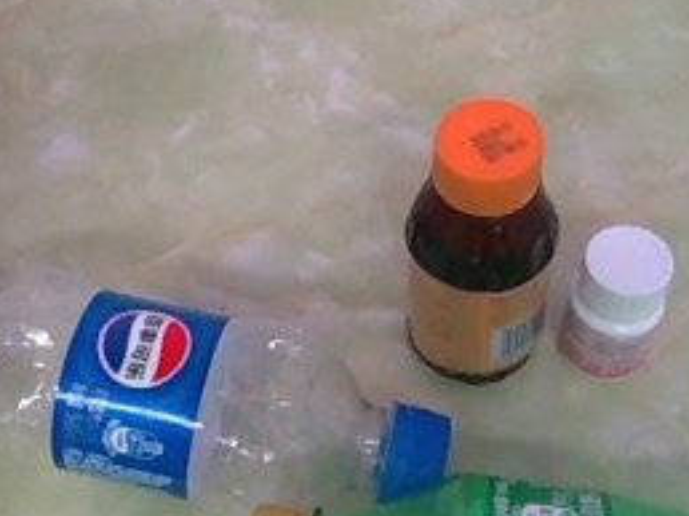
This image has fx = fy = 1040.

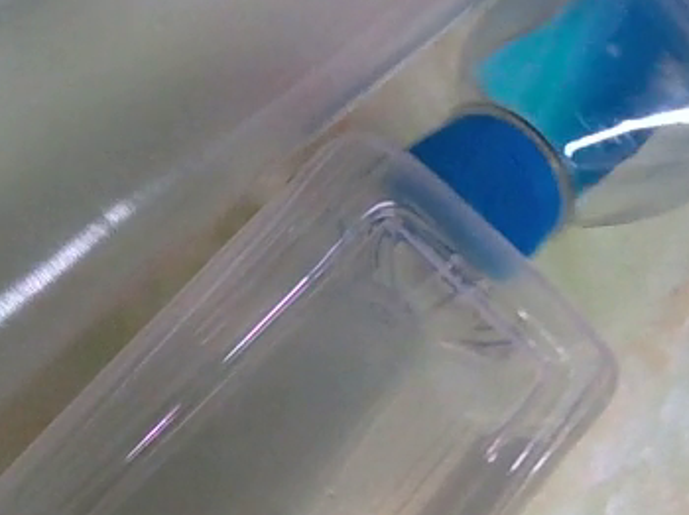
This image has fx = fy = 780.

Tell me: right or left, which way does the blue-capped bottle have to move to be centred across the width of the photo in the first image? right
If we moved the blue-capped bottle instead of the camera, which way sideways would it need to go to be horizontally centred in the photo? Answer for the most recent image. left
